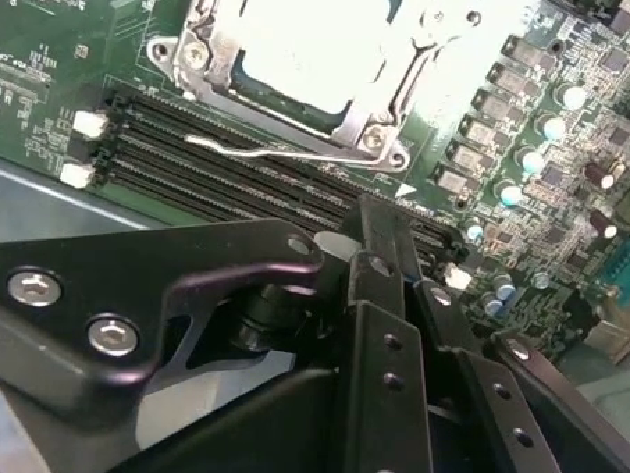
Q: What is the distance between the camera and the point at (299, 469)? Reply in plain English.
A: 6.8cm.
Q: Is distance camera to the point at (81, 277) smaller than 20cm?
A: yep
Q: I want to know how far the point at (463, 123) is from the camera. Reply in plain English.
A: Approximately 20.7cm.
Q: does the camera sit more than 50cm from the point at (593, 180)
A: nope
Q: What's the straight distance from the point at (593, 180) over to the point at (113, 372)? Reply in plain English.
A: Roughly 19.9cm.
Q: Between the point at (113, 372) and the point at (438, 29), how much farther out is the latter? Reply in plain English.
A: That's about 12.4cm.
